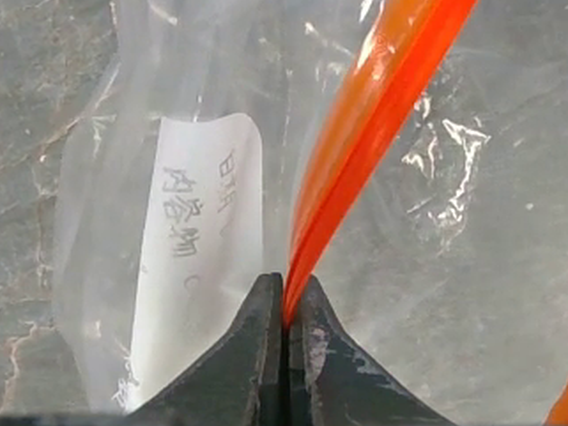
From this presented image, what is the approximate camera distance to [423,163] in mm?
293

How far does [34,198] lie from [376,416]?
279 millimetres

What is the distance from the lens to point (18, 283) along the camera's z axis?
0.331 meters

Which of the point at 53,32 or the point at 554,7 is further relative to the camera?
the point at 53,32

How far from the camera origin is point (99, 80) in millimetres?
312

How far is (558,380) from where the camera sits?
0.967 feet

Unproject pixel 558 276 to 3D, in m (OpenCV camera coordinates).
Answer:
(0.116, 0.027, 0.290)

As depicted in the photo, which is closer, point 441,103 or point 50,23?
point 441,103

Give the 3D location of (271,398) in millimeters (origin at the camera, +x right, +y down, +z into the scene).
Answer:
(-1, 23, 84)

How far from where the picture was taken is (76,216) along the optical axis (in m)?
0.322

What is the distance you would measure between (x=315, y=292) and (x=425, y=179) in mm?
173

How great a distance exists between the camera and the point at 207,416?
7.9cm

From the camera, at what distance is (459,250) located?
11.63 inches

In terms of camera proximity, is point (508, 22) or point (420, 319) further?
point (420, 319)

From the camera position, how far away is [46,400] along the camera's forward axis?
0.336 metres

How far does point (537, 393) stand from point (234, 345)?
23.3 centimetres

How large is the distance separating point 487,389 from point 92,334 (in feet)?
0.595
